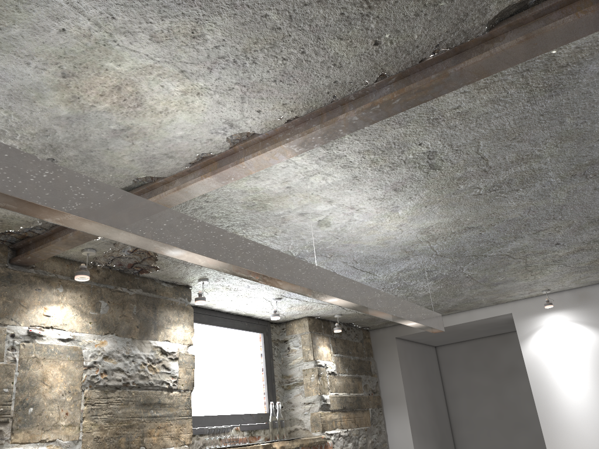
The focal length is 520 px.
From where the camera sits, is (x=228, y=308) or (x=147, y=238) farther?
(x=228, y=308)

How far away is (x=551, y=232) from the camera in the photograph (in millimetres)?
3359

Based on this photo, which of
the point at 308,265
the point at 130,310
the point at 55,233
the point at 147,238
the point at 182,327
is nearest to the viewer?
the point at 147,238

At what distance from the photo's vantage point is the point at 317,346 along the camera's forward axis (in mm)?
4943

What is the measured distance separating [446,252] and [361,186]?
4.48 ft

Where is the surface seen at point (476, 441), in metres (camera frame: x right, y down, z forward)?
(2.18, 2.67, 6.40)

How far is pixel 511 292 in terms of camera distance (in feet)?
16.1

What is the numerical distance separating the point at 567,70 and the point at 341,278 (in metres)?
1.17

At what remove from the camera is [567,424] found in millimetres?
4776

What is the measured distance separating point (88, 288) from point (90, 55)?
184 cm

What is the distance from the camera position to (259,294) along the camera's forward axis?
13.4 ft

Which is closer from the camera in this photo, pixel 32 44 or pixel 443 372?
pixel 32 44

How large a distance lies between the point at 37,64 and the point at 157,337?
2.19 metres

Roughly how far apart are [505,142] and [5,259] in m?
2.44

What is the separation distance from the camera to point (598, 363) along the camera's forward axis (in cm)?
477

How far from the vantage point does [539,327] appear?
512cm

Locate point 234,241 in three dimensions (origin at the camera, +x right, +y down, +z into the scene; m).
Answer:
(-0.21, 0.05, 1.69)

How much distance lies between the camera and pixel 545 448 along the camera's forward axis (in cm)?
598

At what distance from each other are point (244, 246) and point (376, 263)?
6.65 ft

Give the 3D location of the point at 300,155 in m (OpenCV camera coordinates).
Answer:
(0.01, -0.28, 2.10)

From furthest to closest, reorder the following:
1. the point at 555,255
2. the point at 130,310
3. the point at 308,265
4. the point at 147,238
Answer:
the point at 555,255, the point at 130,310, the point at 308,265, the point at 147,238

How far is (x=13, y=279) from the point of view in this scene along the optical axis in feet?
8.58

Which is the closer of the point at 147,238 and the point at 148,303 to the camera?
the point at 147,238
